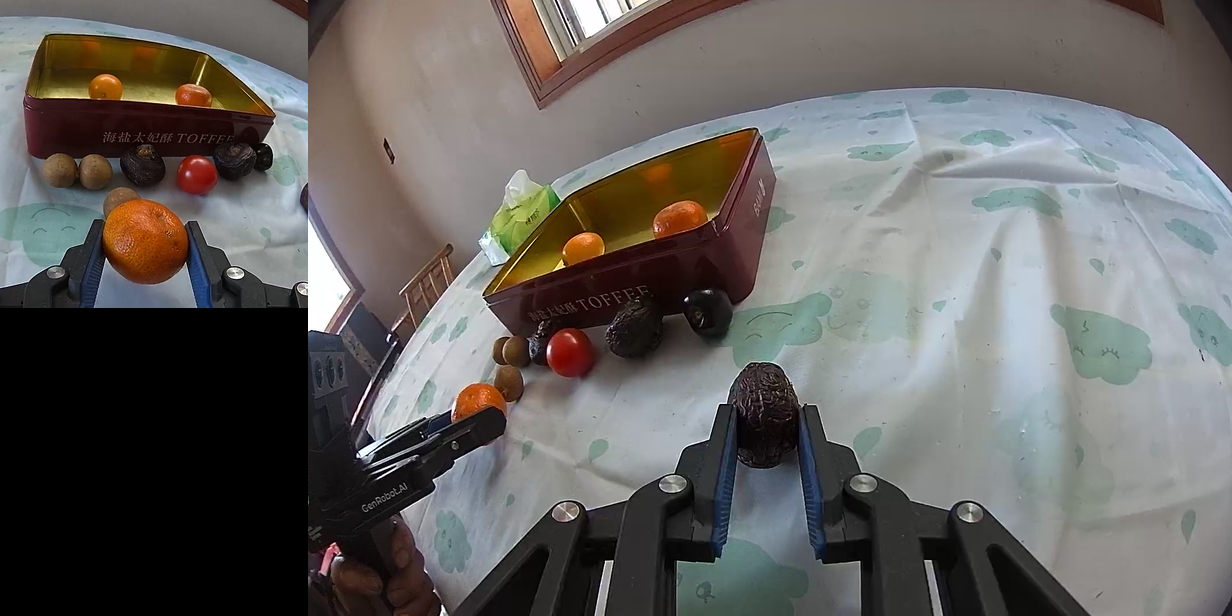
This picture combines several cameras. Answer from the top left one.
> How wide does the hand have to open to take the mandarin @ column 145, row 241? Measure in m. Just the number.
0.038
